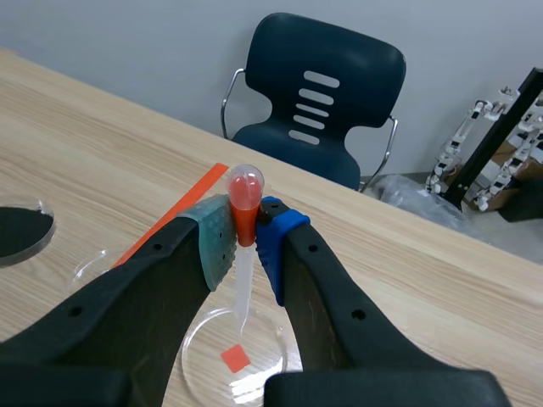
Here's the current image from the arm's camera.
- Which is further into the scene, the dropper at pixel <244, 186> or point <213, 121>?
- Point <213, 121> is further away.
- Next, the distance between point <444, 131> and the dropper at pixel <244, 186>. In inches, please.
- My estimate is 70.3 inches.
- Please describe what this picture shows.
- A black gripper with differently coloured fingertips holds a dropper with a red bulb above a clear round dish on a light wooden table, with a dark chair behind it.
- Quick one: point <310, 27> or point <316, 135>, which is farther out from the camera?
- Point <316, 135> lies farther out.
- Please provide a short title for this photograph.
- Gripper Holding a Pipette
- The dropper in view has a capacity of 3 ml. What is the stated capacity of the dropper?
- 3 ml
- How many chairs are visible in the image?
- One chair
